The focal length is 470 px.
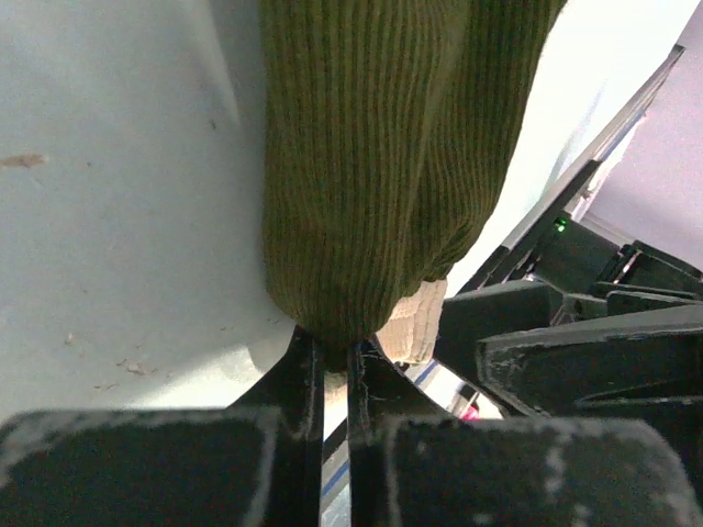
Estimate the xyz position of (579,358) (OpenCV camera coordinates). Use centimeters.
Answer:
(7.0, 2.9, 14.5)

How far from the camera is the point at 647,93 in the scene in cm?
51.6

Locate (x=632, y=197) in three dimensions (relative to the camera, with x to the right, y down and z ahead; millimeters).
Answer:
(419, -99, 708)

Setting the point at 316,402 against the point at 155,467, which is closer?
the point at 155,467

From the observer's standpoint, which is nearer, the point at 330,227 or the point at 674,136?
the point at 330,227

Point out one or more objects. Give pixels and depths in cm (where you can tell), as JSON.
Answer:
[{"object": "olive cloth", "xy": [370, 165], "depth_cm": 9.0}, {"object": "cream band", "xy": [414, 323]}]

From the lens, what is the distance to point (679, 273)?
37.5cm

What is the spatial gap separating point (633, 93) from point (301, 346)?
49.5 cm

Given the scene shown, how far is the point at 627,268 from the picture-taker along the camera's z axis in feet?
1.312

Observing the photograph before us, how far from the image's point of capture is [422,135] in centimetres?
9.5

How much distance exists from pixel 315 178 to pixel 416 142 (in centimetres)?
2.2

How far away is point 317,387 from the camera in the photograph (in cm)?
8.8

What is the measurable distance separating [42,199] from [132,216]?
0.048 ft

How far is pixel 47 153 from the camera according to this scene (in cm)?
6.0

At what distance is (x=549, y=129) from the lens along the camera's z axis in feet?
0.889

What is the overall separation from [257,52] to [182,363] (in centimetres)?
7.3

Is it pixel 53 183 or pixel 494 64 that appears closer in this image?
pixel 53 183

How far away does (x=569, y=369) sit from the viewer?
0.145 meters
